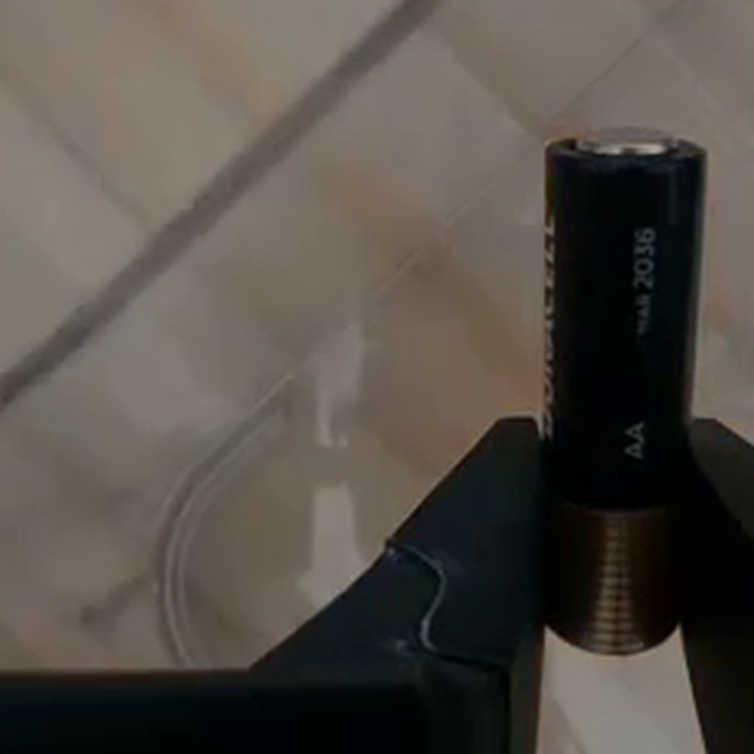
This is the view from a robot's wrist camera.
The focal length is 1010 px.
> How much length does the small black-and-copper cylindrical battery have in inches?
Around 1.9 in
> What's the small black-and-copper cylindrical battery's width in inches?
Around 0.5 in
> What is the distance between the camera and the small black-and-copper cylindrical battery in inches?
Around 3.3 in
